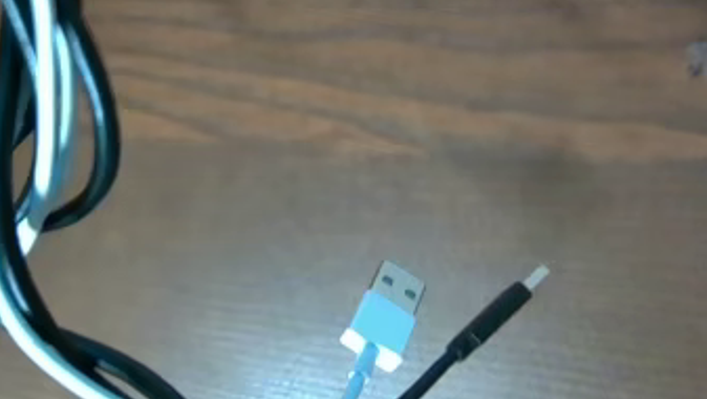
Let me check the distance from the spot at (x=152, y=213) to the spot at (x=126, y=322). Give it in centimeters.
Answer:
6.1 centimeters
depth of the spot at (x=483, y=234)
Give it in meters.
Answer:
0.310 meters
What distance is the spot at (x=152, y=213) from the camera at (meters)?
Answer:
0.349 meters
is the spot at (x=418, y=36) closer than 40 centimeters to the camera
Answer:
Yes
